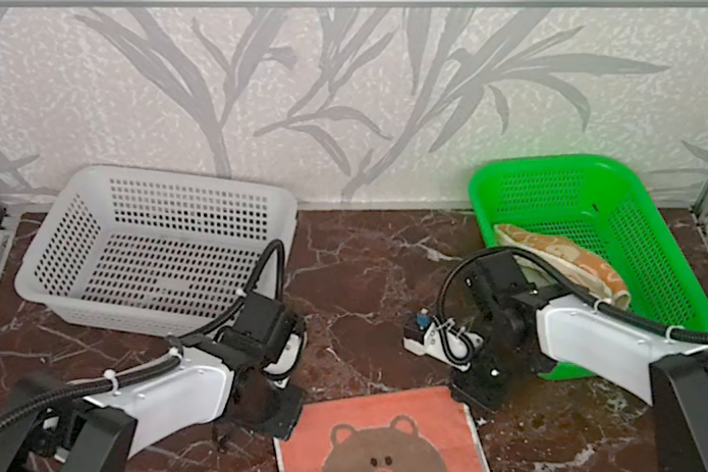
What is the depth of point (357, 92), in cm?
111.6
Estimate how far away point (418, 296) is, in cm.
113.9
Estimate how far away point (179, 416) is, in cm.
64.3
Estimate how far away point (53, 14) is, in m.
1.014
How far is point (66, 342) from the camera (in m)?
1.072
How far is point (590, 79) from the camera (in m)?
1.106
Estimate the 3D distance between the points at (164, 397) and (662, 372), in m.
0.383
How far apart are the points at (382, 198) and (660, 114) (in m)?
0.449
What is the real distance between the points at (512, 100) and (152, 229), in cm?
59.4
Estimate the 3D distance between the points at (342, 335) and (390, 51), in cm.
41.3
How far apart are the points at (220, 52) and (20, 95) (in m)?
0.307
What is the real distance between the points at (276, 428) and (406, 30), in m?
0.571
